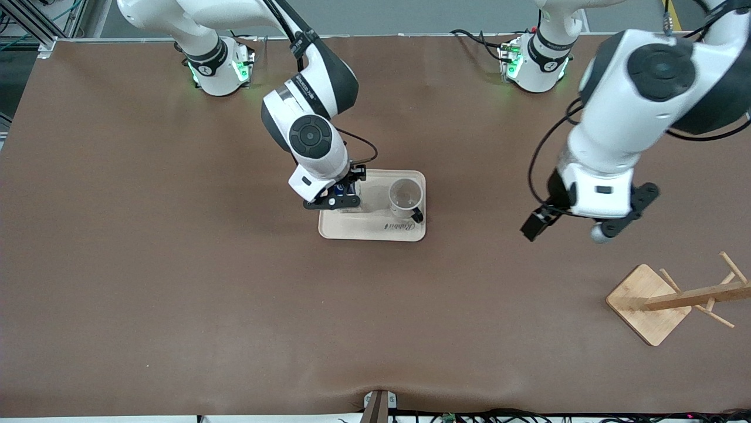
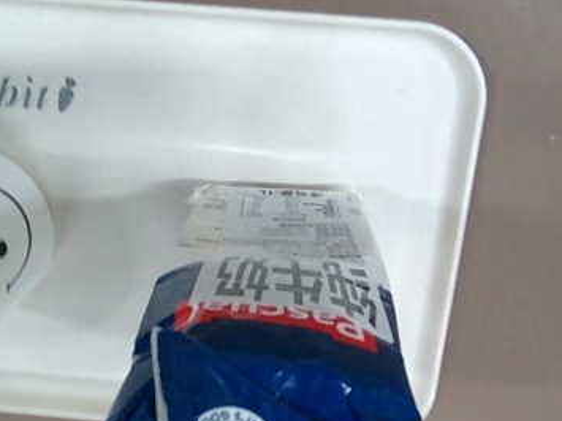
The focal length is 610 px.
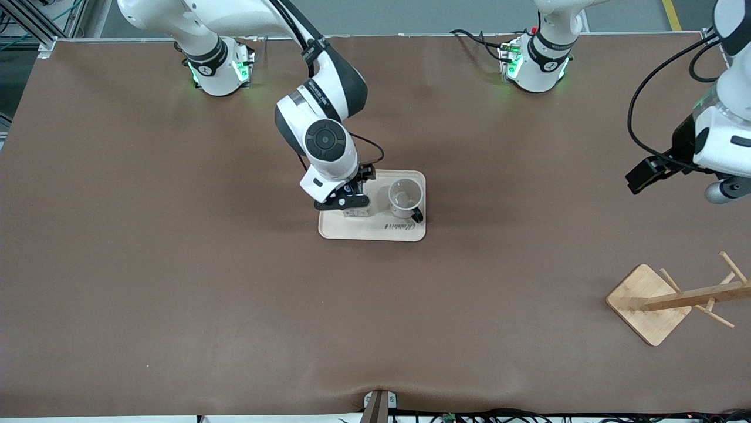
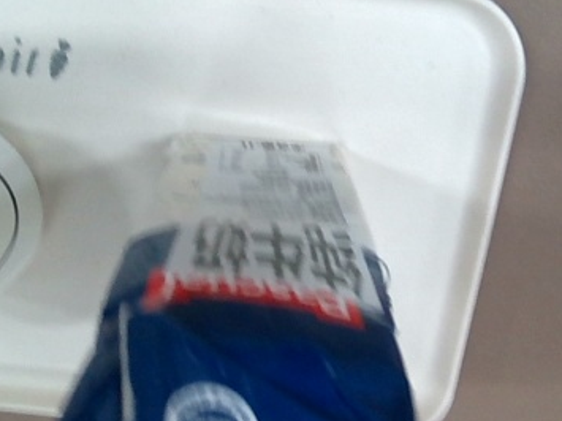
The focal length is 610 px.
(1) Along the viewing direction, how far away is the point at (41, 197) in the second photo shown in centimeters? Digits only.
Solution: 30.1
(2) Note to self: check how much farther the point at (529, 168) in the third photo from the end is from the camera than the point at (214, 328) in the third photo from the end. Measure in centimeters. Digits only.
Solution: 16.6
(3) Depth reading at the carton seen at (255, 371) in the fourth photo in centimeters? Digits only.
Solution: 11.0
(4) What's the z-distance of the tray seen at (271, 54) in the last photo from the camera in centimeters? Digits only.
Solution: 25.7
